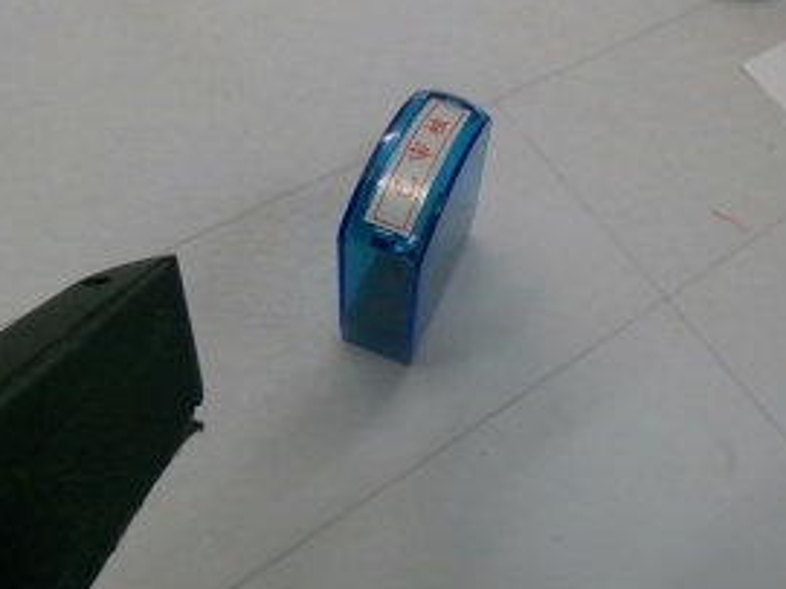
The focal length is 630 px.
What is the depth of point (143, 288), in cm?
7.7
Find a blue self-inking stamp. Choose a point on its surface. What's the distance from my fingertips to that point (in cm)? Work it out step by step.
Where the fingertips would meet: pixel (491, 312), depth ~ 10.8 cm
Blue self-inking stamp: pixel (410, 210), depth ~ 13.1 cm
Forward = object depth - fingertip depth = 13.1 - 10.8 = 2.3 cm
Right of the fingertips ~ -1.6 cm
Down from the fingertips ~ -2.2 cm
Total distance = sqrt(forward**2 + right**2 + down**2) = sqrt(2.3**2 + (-1.6)**2 + (-2.2)**2) = 3.6 cm
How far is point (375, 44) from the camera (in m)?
0.22
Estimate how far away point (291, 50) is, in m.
0.22
